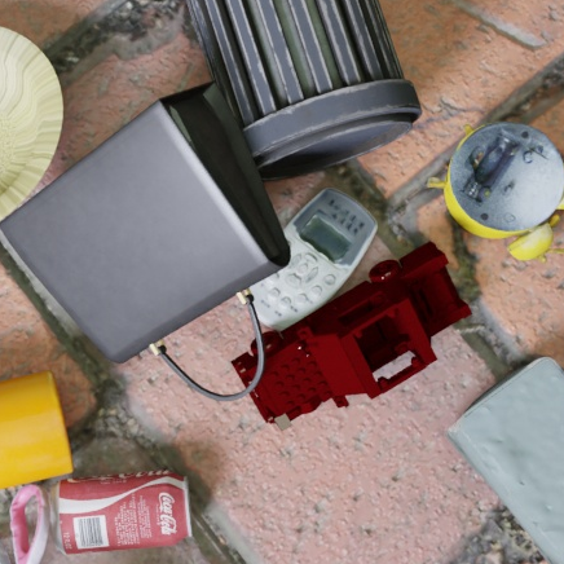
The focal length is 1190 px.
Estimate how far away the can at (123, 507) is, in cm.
84.9
